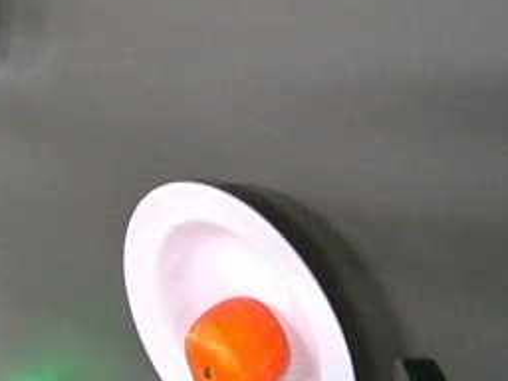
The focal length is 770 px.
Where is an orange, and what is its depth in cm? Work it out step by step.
Pixel: (237, 344)
Endpoints: (195, 378), (279, 322)
Apparent span = sqrt((279 - 195)**2 + (378 - 322)**2) = 101 px
True span ~ 6.8 cm
Depth = focal length * true span / apparent span = 770 * 6.8 / 101 = 51.8 cm
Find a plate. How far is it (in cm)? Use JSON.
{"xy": [203, 249], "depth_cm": 55.7}
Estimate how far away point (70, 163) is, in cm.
68.1
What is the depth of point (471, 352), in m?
0.423
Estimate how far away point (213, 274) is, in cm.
56.2
